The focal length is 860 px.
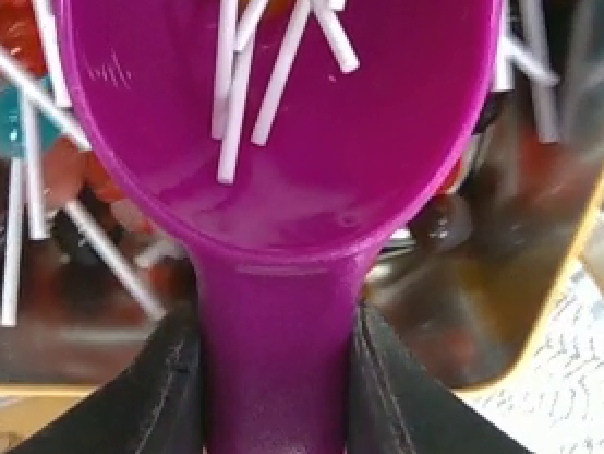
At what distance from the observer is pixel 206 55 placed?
125 millimetres

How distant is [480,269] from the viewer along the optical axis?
177 mm

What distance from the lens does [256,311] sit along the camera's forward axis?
0.383 ft

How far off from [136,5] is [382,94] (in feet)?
0.121

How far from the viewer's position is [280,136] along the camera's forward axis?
0.424 feet

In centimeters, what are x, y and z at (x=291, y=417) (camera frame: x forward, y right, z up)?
(12.4, -0.2, -2.7)

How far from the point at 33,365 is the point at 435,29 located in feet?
0.310

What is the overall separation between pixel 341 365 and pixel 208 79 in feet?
0.151

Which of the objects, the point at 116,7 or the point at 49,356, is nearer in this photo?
the point at 116,7

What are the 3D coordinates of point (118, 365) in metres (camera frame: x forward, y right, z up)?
(0.165, -0.035, -0.027)

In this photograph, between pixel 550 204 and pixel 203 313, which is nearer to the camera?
pixel 203 313

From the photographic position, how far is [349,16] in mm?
128

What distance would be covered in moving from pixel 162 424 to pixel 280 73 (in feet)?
0.192

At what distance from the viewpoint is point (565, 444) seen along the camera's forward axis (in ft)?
0.840

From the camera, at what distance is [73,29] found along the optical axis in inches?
4.19

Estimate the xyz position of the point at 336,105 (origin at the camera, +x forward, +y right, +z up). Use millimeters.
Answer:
(128, 5, 18)

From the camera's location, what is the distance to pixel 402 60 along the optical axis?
4.82 inches

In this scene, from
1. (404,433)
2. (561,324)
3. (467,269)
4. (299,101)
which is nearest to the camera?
(404,433)

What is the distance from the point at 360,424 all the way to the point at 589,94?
7.5cm

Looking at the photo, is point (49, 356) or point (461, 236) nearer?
point (49, 356)

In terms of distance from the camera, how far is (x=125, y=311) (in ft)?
0.573

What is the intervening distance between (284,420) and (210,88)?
5.0cm

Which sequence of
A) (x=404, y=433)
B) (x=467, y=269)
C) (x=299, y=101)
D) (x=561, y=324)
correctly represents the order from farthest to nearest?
(x=561, y=324)
(x=467, y=269)
(x=299, y=101)
(x=404, y=433)
